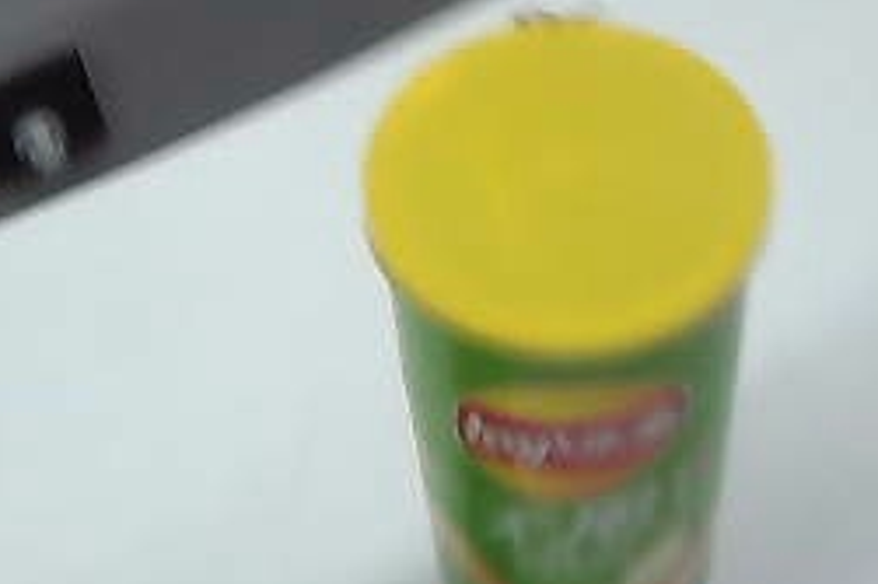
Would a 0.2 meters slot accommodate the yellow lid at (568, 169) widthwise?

Yes

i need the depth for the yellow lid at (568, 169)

It's 28 centimeters away.

